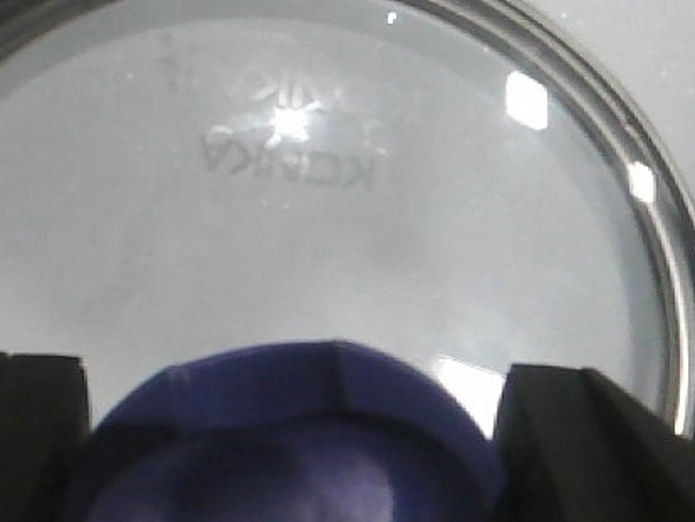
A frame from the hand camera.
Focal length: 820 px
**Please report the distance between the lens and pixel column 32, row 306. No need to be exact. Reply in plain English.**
Around 162 millimeters.

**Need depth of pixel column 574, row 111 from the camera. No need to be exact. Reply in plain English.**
Depth: 165 millimeters.

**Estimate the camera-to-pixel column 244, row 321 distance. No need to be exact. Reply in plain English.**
168 millimeters from the camera.

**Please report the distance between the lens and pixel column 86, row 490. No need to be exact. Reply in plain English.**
Around 97 millimeters.

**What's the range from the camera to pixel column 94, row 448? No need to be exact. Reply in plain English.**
Roughly 98 millimeters from the viewpoint.

